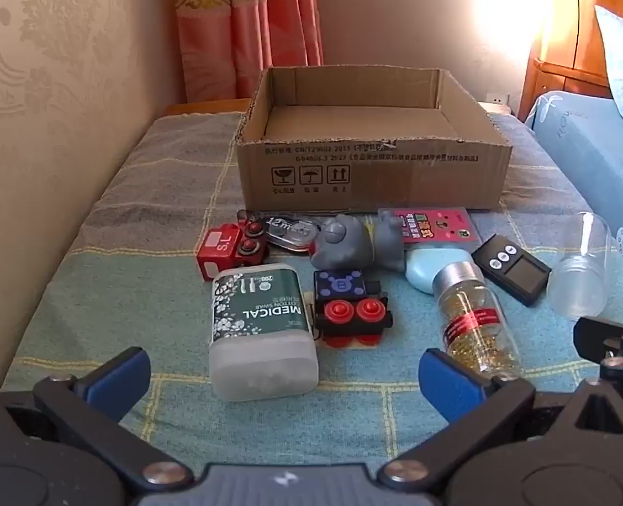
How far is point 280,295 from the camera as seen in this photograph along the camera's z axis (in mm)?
263

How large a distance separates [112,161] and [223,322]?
348mm

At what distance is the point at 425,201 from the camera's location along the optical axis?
378 mm

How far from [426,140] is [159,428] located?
0.302 metres

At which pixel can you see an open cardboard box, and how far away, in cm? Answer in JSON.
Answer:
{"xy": [373, 170], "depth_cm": 35.7}

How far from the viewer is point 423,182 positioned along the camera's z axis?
365 mm

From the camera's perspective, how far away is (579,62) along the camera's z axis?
93.8cm

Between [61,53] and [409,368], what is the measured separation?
44.4 centimetres

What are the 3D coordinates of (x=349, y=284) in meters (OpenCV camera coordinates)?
(0.027, 0.022, 0.288)

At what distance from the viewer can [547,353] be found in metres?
0.266

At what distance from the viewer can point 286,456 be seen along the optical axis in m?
0.220

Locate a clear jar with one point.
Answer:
(580, 273)

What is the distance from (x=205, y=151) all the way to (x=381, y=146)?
23.9cm

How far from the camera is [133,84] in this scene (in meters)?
0.523

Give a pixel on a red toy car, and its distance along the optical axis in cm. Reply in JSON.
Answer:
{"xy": [230, 251], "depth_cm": 31.5}

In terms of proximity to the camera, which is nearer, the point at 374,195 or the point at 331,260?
the point at 331,260

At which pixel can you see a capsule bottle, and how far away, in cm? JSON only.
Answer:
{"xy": [473, 320], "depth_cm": 24.2}

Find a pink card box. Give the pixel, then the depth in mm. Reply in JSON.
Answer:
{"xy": [437, 226], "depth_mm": 360}

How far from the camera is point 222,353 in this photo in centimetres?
23.1

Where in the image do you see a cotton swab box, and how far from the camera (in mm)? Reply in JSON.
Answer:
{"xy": [260, 331], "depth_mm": 240}

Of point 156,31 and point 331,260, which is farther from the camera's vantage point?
point 156,31

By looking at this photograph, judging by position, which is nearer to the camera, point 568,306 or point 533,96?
point 568,306

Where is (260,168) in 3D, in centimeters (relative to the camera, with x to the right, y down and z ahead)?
(-4.4, -7.4, 35.3)
